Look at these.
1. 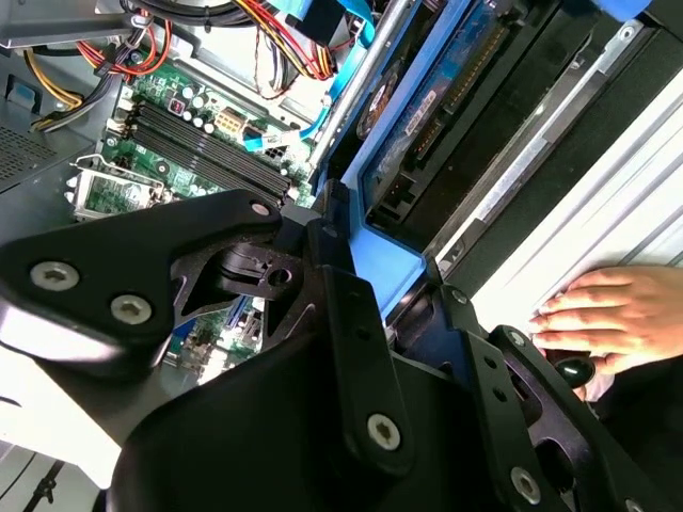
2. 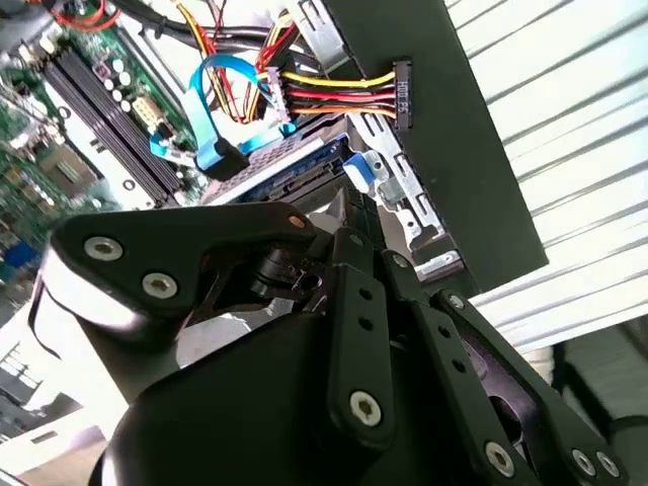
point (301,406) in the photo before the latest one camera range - 71mm
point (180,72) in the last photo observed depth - 313mm
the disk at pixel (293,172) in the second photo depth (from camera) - 201mm
